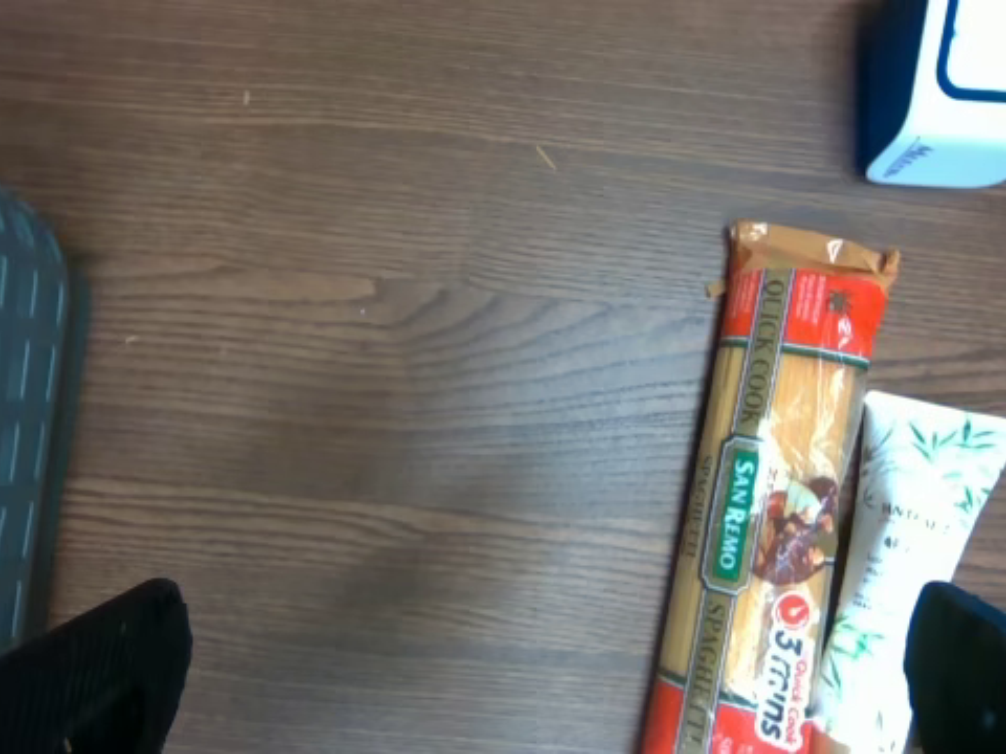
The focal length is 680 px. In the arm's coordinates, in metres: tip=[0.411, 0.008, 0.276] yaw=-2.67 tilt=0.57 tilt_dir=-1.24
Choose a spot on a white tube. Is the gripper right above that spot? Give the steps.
White tube: pixel (935, 447)
Spot straight below the gripper: (491, 493)
Offset right in the image ≈ 0.234 m
Offset up in the image ≈ 0.028 m
Image right, in the arm's axes = (cos(yaw), sin(yaw)) = (cos(-2.67), sin(-2.67)) = (-0.891, -0.454)
Image up, in the arm's axes = (-sin(yaw), cos(yaw)) = (0.454, -0.891)
Move = offset right · image right + offset up · image up = 0.234 · (-0.891, -0.454) + 0.028 · (0.454, -0.891) = (-0.196, -0.131) m
New position = tip + move = (0.411, 0.008) + (-0.196, -0.131) = (0.215, -0.123) m
Distance to move = √((-0.196)² + (-0.131)²) = 0.236 m
Lined up (within 0.02 m)? 0.236 ≥ 0.02, so no
